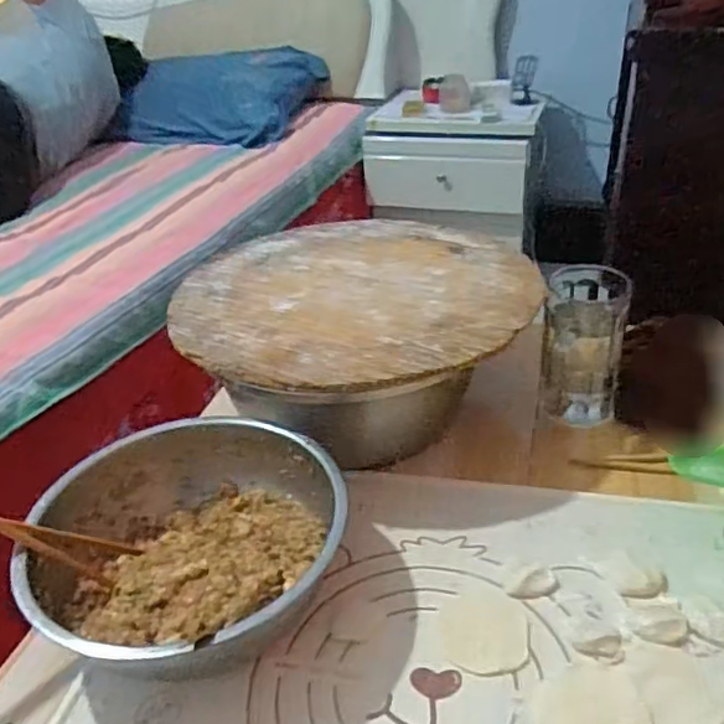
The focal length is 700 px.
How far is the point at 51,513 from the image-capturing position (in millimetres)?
544

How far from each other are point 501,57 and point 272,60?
0.672 meters

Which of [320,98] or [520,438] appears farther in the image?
[320,98]

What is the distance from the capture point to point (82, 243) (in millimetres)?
1287

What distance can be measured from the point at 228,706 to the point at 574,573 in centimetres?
26.7

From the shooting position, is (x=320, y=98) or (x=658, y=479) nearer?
(x=658, y=479)

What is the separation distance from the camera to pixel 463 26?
2047 millimetres

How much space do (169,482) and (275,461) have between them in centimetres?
9.3

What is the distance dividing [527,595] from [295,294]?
13.80 inches

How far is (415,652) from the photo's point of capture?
0.486 m

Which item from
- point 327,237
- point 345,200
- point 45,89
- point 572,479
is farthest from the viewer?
point 345,200

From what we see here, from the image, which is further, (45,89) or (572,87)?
(572,87)

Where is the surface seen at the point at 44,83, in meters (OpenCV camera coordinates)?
(-0.755, -0.661, 1.660)

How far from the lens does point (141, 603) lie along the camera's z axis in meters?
0.493

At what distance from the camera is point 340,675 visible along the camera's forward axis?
1.558 ft

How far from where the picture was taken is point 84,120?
178.3 centimetres

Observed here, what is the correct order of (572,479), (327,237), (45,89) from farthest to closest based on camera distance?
(45,89) > (327,237) > (572,479)

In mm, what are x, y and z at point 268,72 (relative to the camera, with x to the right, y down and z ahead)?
(-268, -829, 2001)

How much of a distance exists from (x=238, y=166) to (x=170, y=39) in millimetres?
887

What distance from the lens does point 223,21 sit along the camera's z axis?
2.201 m

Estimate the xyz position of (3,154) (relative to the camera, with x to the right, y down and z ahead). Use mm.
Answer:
(-746, -432, 1453)

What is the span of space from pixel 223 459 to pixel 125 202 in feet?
3.419

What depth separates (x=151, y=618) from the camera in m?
0.484
